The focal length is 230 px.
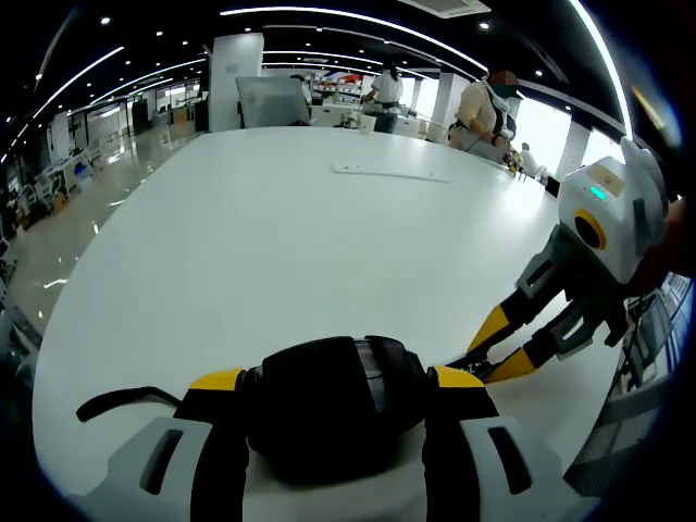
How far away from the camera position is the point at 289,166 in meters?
0.447

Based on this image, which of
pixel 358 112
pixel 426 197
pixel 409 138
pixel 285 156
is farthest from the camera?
pixel 358 112

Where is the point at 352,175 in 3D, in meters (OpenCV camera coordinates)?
(0.018, -0.184, 0.449)

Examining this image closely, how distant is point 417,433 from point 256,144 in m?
0.749

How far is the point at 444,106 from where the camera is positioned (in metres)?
4.286

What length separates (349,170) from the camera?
46.8 centimetres

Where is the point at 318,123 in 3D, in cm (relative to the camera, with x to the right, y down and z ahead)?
(-33.0, -180.0, 252.3)

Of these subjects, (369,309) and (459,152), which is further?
(459,152)

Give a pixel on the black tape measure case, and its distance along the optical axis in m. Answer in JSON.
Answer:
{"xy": [331, 408], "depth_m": 0.063}

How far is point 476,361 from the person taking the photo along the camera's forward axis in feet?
0.506

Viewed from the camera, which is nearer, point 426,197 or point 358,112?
point 426,197

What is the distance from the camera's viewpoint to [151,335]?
0.462ft

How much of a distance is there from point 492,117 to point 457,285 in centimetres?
146.6

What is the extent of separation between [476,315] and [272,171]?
431mm

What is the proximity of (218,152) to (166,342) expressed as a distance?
1.859ft

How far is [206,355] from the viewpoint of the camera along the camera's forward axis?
0.475ft

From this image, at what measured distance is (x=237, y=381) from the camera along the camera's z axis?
8.1cm

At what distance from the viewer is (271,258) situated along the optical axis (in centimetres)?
23.6
